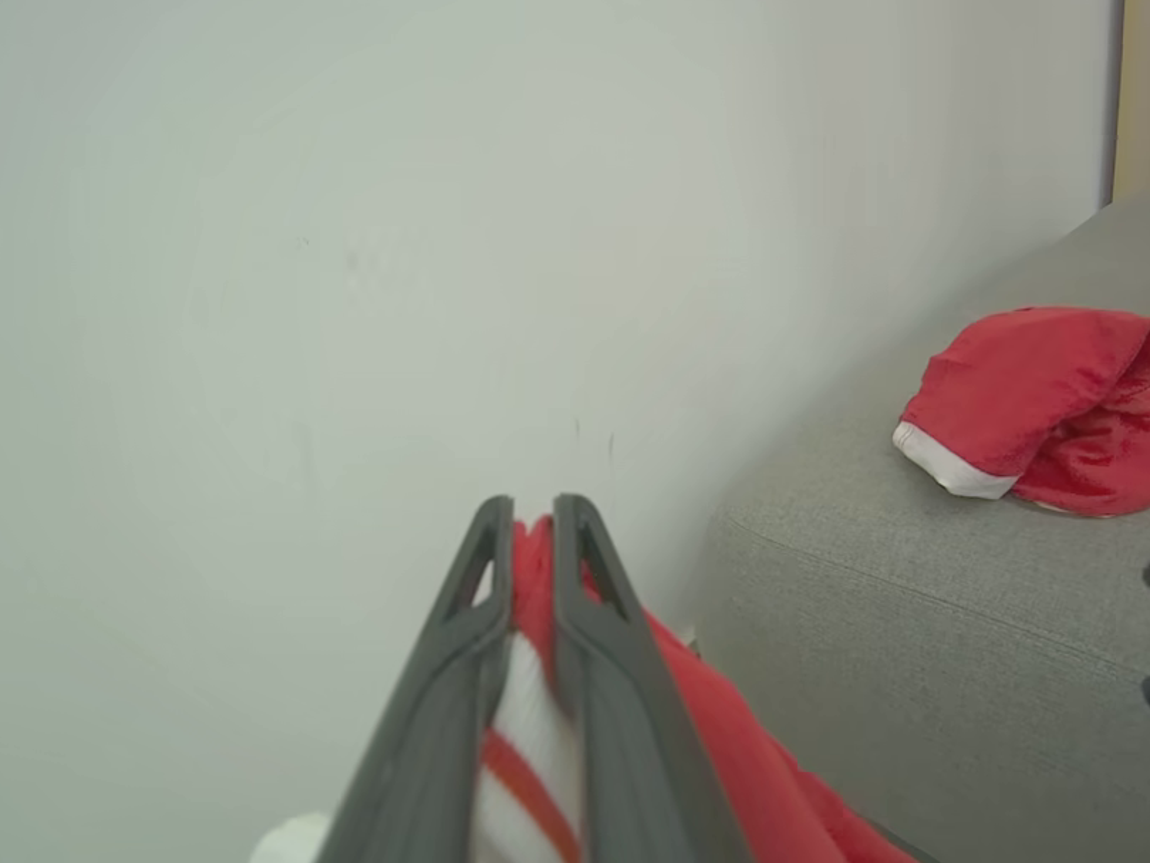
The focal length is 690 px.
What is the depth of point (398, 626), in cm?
58.6
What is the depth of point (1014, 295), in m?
0.81
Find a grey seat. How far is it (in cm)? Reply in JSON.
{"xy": [938, 630], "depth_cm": 44.0}
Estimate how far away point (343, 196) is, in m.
0.48
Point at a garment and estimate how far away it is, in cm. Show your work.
Position in the image: (1039, 420)
Edge pixels: (1044, 504), (1075, 308)
Span in pixels = sqrt((1075 - 1044)^2 + (504 - 308)^2) = 198 px
Physical span ≈ 12.7 cm
Distance = focal length * physical span / span in pixels = 690 * 12.7 / 198 = 44.3 cm
